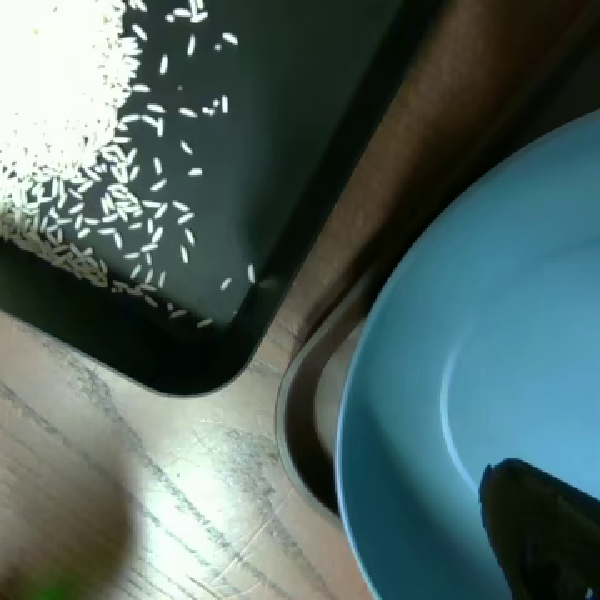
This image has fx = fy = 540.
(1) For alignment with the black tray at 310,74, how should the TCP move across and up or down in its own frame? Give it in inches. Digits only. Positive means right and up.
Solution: 1.1, 2.4
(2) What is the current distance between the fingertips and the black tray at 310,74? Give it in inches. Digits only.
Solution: 5.7
